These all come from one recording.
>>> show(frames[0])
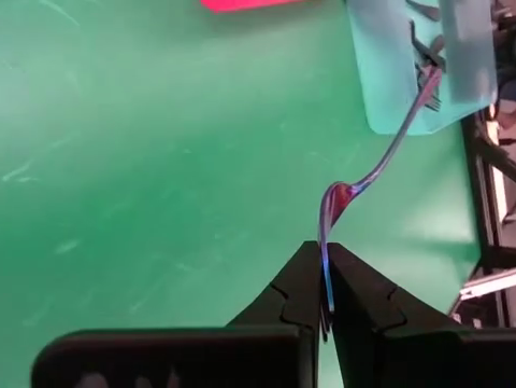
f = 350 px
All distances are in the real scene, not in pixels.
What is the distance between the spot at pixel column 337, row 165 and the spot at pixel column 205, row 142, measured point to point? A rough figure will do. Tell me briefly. About 15 cm, straight-line.
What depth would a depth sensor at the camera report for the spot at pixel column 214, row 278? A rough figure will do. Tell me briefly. Around 27 cm.
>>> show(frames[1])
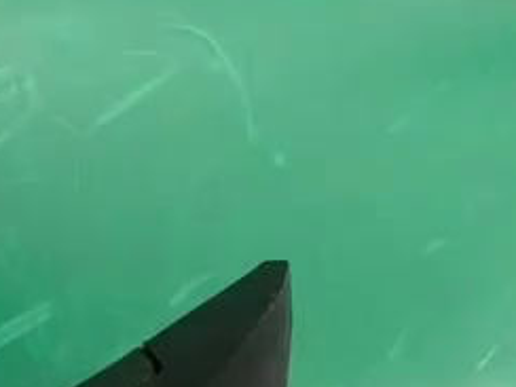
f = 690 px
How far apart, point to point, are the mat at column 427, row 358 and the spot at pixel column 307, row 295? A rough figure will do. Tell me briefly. Estimated: 6 cm.
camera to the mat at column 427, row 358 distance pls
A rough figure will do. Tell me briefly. Maybe 24 cm.
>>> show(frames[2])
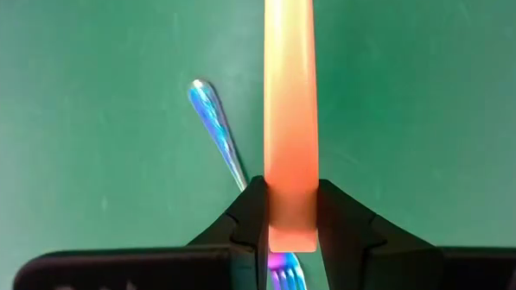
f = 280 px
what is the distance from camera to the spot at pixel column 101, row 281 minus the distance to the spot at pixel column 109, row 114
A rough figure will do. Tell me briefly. Close to -16 cm.
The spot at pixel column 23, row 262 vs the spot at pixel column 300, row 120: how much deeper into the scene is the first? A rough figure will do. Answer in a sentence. The gap is 17 cm.
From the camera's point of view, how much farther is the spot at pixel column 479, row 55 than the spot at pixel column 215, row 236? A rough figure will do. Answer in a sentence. That's about 8 cm.
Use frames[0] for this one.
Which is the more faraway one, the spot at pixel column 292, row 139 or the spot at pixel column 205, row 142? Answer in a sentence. It's the spot at pixel column 292, row 139.
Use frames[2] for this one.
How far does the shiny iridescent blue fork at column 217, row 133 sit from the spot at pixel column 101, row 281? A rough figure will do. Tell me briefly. ~15 cm
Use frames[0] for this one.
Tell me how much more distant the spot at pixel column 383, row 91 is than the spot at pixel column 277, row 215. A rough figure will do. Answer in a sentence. It's 6 cm farther away.
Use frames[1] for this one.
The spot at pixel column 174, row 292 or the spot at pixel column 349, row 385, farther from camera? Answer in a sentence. My answer is the spot at pixel column 349, row 385.
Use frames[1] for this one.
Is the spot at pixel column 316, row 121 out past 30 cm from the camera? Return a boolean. false
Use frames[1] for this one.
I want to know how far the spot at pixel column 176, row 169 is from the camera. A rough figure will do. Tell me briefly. Roughly 19 cm.
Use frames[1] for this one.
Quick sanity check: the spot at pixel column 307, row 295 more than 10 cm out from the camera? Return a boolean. true
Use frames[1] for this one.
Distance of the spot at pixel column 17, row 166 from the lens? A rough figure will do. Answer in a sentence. It's about 16 cm away.
